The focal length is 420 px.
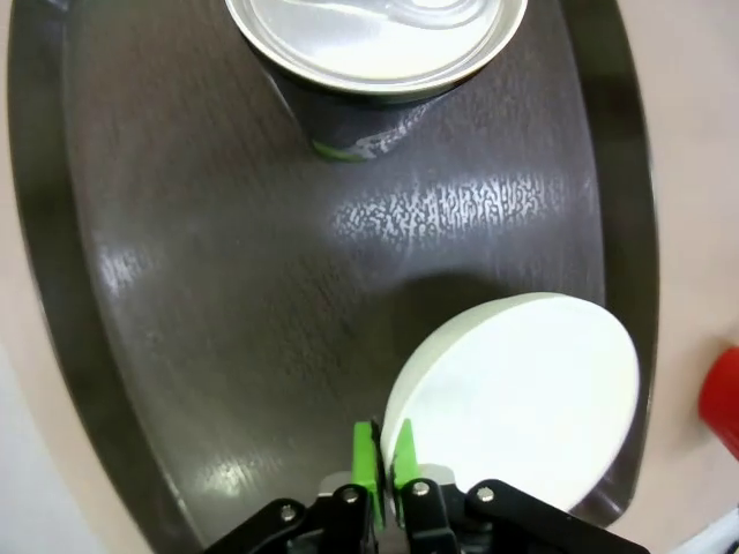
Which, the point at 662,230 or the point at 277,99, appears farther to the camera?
the point at 662,230

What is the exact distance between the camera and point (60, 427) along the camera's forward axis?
18.1cm

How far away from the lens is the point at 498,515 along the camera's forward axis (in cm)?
8.2

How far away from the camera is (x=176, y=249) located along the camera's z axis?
0.554ft

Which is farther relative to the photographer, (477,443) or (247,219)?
(247,219)

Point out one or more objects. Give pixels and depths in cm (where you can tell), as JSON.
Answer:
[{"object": "dark can", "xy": [370, 104]}, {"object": "white bowl", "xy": [531, 392], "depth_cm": 13.3}]

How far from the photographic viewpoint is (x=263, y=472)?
7.73 inches

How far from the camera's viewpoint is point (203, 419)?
187mm

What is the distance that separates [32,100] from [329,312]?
17.6 centimetres

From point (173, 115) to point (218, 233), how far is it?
2.21 inches

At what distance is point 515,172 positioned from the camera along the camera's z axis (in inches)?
6.93

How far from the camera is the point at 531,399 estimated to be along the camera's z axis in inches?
5.27

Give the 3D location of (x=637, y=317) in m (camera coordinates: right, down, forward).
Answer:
(0.136, 0.017, 0.182)

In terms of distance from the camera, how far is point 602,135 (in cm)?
17.2

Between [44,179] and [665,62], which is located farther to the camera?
[665,62]

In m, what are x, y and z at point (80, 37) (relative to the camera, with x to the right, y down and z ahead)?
(-0.140, -0.120, 0.143)

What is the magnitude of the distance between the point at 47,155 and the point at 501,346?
0.681ft

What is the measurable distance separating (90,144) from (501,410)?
20.5 centimetres
